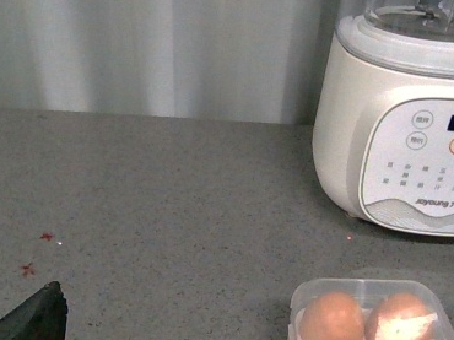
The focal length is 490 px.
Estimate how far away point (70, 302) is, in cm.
39.3
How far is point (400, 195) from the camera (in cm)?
44.3
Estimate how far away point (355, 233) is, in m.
0.49
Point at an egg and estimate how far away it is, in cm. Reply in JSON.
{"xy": [333, 319], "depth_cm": 32.1}
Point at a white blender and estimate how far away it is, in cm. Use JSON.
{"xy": [441, 97], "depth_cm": 39.3}
